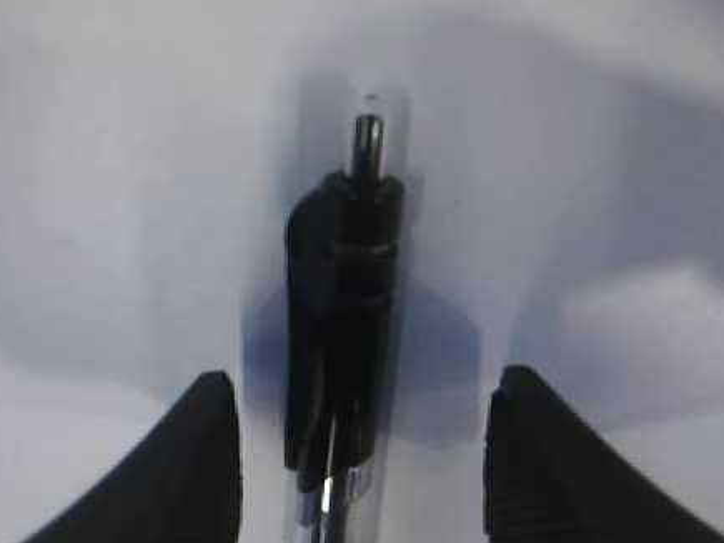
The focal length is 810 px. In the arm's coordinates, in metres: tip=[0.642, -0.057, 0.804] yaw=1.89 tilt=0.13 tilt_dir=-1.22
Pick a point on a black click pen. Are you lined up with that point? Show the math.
Black click pen: pixel (345, 227)
Where the gripper would land: (356, 393)
Gap right in the image ≈ -0.001 m
Gap up in the image ≈ 0.028 m
Image right, in the arm's axes = (cos(yaw), sin(yaw)) = (cos(1.89), sin(1.89)) = (-0.314, 0.949)
Image up, in the arm's axes = (-sin(yaw), cos(yaw)) = (-0.949, -0.314)
Move = gap right × image right + gap up × image up = -0.001 × (-0.314, 0.949) + 0.028 × (-0.949, -0.314) = (-0.026, -0.010) m
Target = tip + move = (0.642, -0.057) + (-0.026, -0.010) = (0.616, -0.067) m
Length of the move = √((-0.026)² + (-0.010)²) = 0.028 m
Lined up (within 0.02 m)? 0.028 ≥ 0.02, so no
